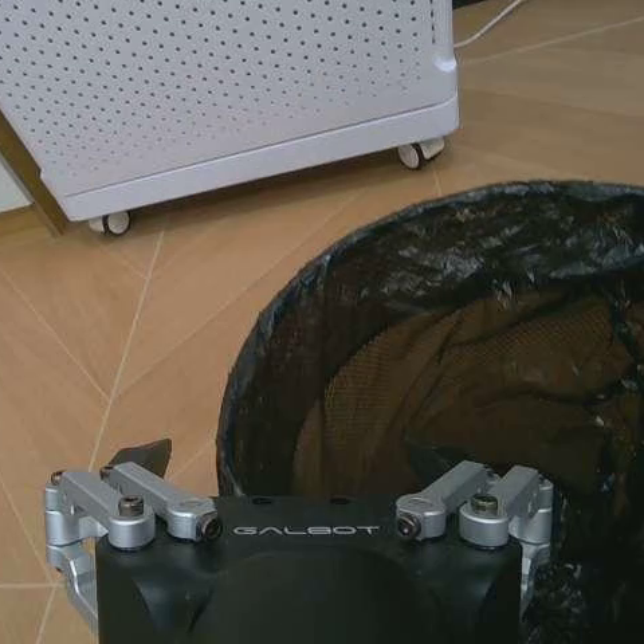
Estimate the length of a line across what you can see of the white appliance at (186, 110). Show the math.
Physical size ~ 55.3 cm
Edge pixels: (3, 110), (456, 110)
Size in pixels = 456 - 3 = 453 px
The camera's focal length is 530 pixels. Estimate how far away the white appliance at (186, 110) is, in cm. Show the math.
Distance = focal length * physical size / size in pixels = 530 * 55.3 / 453 = 64.7 cm
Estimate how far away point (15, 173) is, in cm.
76.6
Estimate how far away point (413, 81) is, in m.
0.596
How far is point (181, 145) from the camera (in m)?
0.669
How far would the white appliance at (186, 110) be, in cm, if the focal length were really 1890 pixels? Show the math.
Distance = focal length * physical size / size in pixels = 1890 * 55.3 / 453 = 230.7 cm
